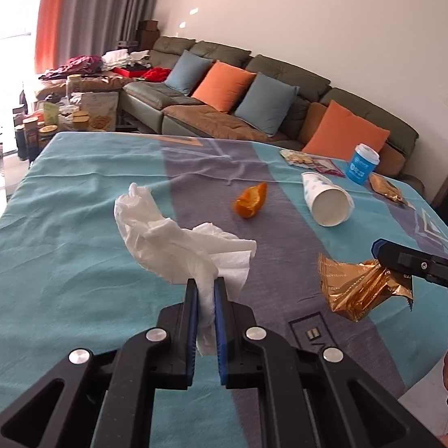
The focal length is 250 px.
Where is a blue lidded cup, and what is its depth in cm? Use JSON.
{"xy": [362, 164], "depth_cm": 43.6}
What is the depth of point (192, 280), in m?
0.118
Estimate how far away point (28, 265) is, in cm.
17.1
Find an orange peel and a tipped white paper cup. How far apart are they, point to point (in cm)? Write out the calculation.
Orange peel: at (250, 201), depth ~ 28.4 cm
Tipped white paper cup: at (327, 203), depth ~ 29.5 cm
Gap in the image plane ~ 10.6 cm
Depth gap = 29.5 - 28.4 = 1.1 cm
Straight-line distance = sqrt(gap in the image plane**2 + depth gap**2) = sqrt(10.6**2 + 1.1**2) = 10.7 cm
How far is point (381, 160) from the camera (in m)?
1.169
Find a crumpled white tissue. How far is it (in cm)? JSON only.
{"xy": [177, 244], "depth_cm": 12.4}
